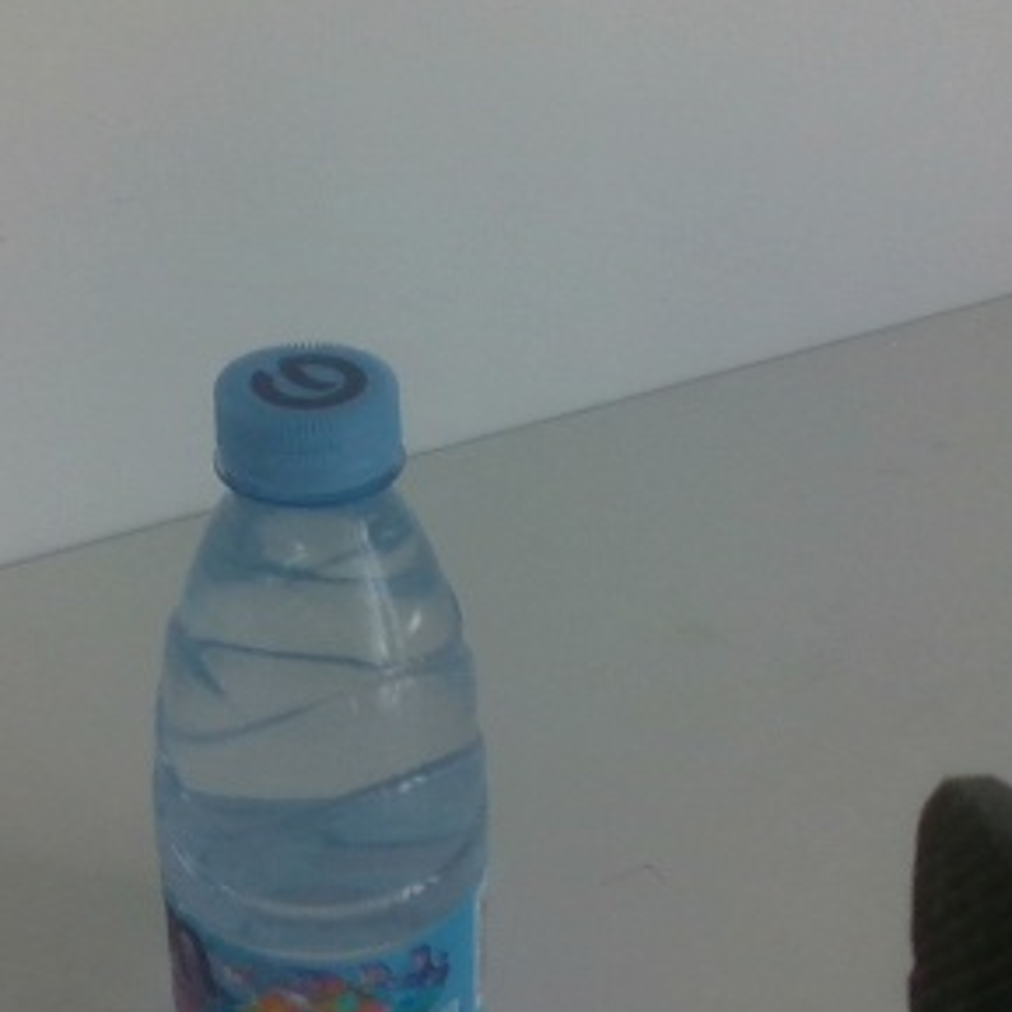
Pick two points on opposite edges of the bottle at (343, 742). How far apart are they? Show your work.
Physical span ~ 6.5 cm
Endpoints: (159, 742), (481, 742)
Span in the image = 481 - 159 = 322 px
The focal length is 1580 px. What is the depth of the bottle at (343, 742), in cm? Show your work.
Distance from the camera = focal length * physical span / span in the image = 1580 * 6.5 / 322 = 31.9 cm
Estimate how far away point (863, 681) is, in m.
0.48
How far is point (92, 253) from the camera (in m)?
0.49
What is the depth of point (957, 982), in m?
0.11
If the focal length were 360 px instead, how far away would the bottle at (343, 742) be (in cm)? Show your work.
Distance from the camera = focal length * physical span / span in the image = 360 * 6.5 / 322 = 7.3 cm
